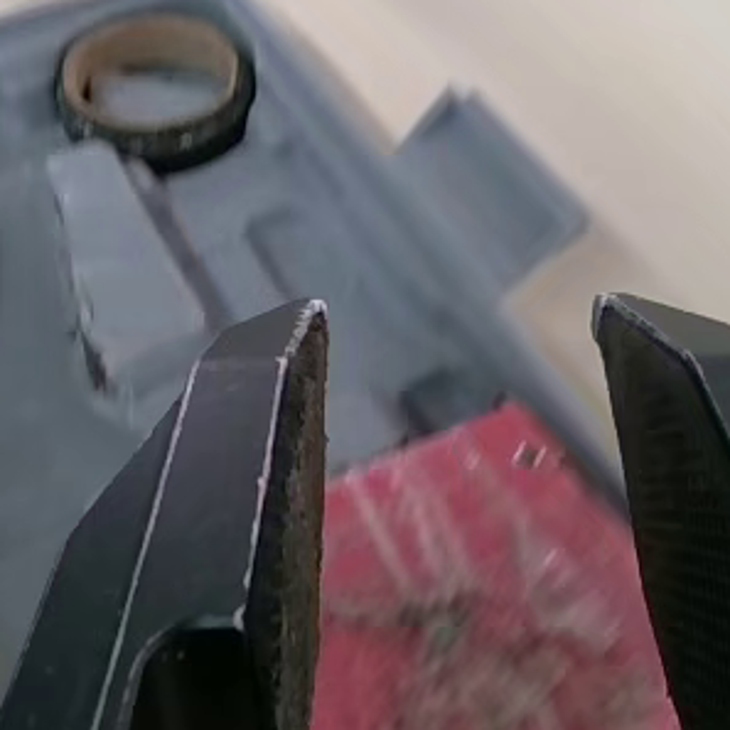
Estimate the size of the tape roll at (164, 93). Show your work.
Actual size ≈ 4.0 cm
Endpoints: (57, 93), (254, 93)
Size in pixels = 254 - 57 = 197 px
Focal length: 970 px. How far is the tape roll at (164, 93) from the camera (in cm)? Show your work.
Distance = focal length × actual size / size in pixels = 970 × 4.0 / 197 = 19.7 cm
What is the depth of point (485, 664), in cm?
12.9
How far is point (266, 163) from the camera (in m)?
0.20
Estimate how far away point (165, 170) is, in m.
0.19
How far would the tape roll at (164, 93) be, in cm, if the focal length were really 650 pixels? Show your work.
Distance = focal length × actual size / size in pixels = 650 × 4.0 / 197 = 13.2 cm
